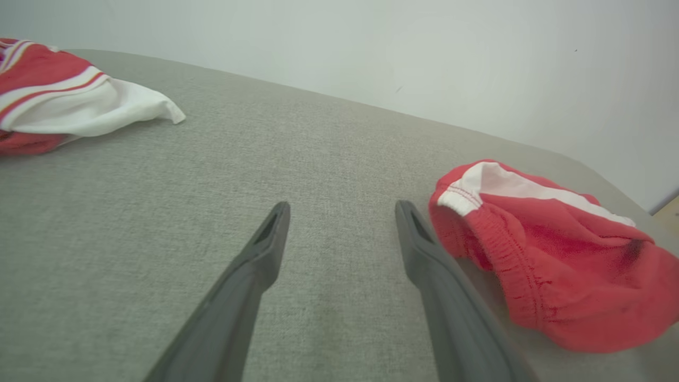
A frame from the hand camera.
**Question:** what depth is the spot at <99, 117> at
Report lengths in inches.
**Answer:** 7.6in.

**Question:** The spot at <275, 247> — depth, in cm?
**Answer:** Depth: 9.1cm.

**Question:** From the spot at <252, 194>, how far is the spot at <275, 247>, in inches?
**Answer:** ~5.0in

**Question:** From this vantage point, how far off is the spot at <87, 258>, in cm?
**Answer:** Around 14.3cm.

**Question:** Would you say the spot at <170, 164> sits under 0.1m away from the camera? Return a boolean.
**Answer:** False

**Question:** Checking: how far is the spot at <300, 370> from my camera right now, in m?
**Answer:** Somewhere near 0.137m.

